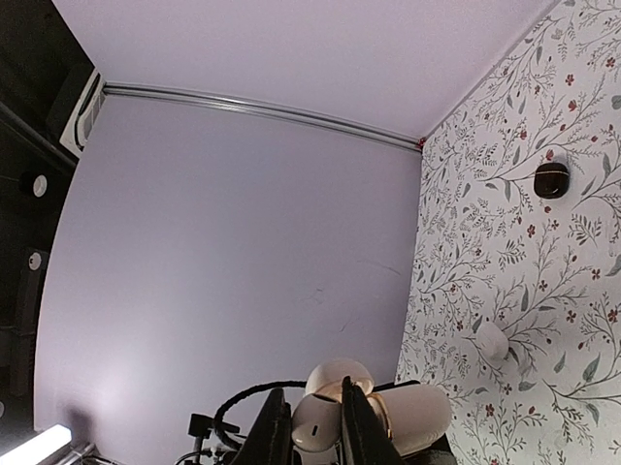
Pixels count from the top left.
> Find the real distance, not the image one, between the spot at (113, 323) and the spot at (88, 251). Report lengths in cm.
Approx. 19.7cm.
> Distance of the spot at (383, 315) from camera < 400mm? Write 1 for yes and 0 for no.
0
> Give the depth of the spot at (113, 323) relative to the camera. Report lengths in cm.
Approx. 70.2cm.
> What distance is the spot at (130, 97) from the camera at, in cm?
Approx. 82.6cm.
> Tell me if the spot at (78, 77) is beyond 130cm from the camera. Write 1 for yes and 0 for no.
1
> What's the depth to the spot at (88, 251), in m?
Approx. 0.726m.
